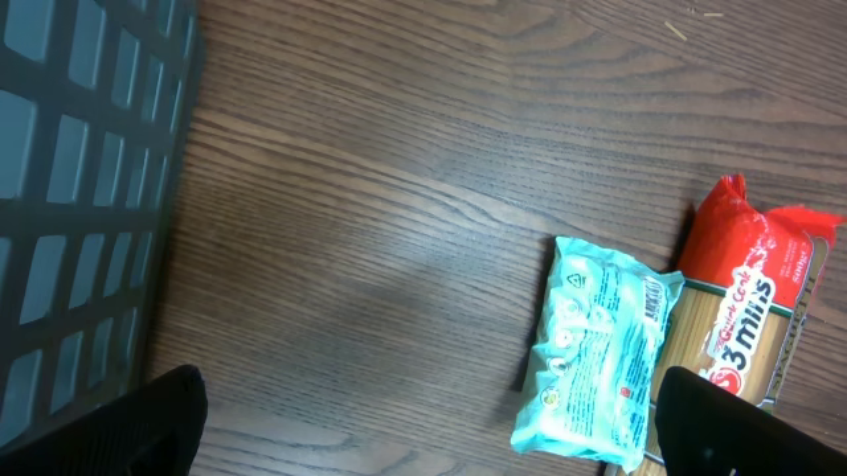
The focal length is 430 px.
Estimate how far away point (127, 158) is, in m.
0.186
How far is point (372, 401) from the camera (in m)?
0.263
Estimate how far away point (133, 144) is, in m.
0.188
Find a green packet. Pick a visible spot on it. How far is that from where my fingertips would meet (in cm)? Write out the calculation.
Where the fingertips would meet: pixel (420, 392), depth ≈ 9.5 cm
Green packet: pixel (610, 299), depth ≈ 25.0 cm
Forward = object depth − fingertip depth = 25.0 − 9.5 = 15.5 cm
Right of the fingertips ≈ 10.9 cm
Down from the fingertips ≈ 0.1 cm
Distance = √(forward² + right² + down²) = √(15.5² + 10.9² + 0.1²) = 18.9 cm
